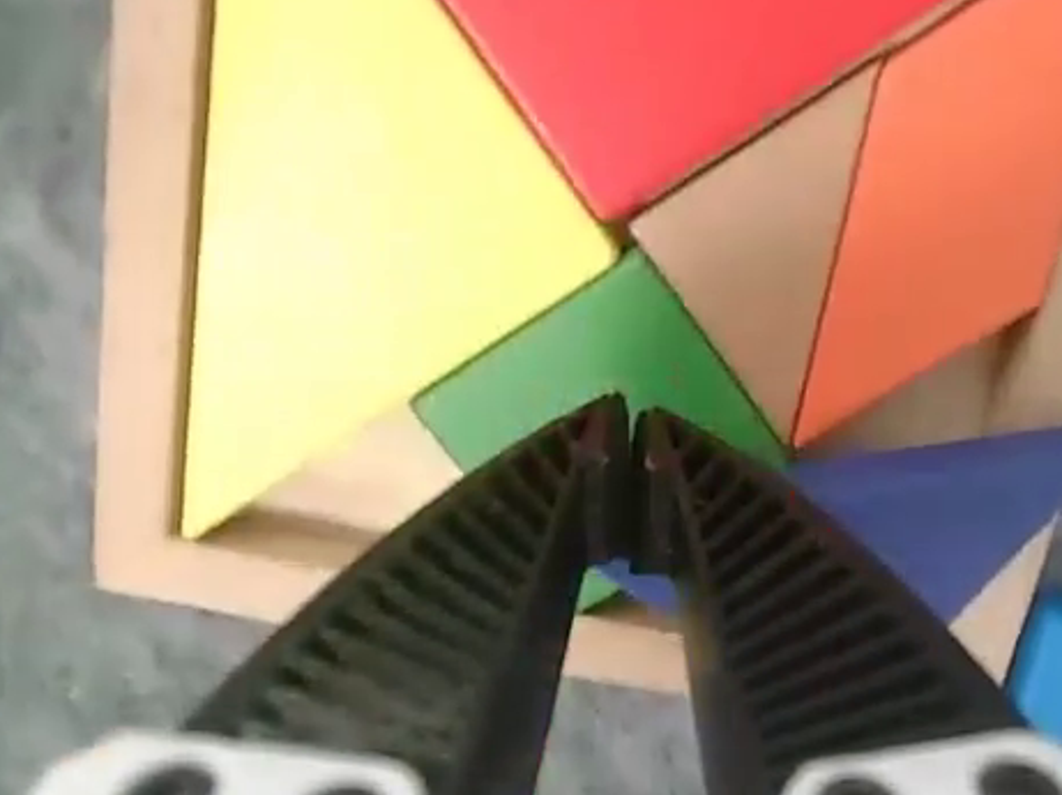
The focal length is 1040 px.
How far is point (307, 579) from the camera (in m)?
0.14
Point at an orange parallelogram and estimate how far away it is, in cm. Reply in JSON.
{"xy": [973, 157], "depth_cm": 12.1}
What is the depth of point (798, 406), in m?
0.13
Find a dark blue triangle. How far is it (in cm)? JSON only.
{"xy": [938, 503], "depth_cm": 12.1}
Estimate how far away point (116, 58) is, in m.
0.12
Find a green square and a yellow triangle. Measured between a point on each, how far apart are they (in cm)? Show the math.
Green square: at (604, 374), depth ≈ 12.9 cm
Yellow triangle: at (342, 226), depth ≈ 12.6 cm
Offset across the image ≈ 3.6 cm
Depth offset = 12.9 − 12.6 = 0.3 cm
Straight-line distance = √(offset across the image² + depth offset²) = √(3.6² + 0.3²) = 3.6 cm
